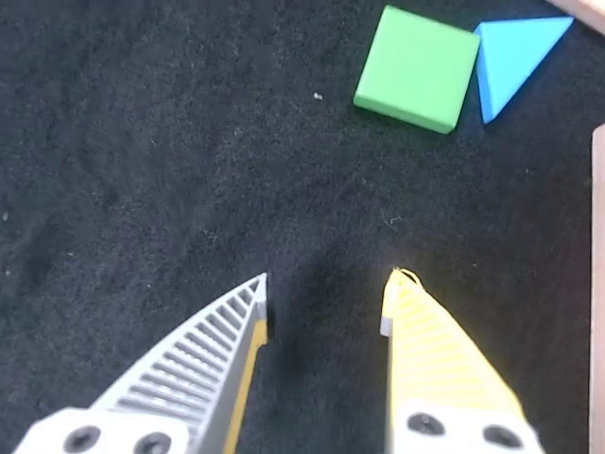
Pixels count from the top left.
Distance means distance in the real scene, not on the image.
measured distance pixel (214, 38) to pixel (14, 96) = 73 mm
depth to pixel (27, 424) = 137 mm
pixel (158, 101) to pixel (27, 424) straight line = 115 mm
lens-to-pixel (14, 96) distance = 151 mm
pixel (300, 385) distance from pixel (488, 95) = 115 mm
